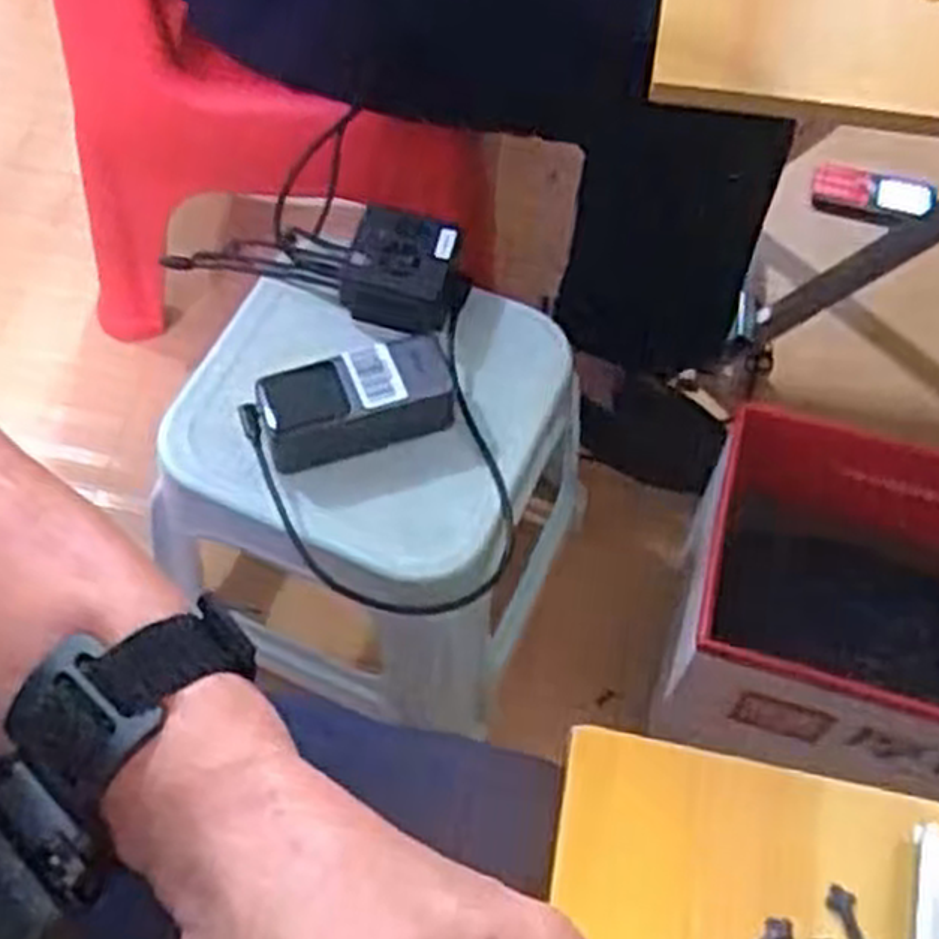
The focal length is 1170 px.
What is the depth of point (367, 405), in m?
0.790
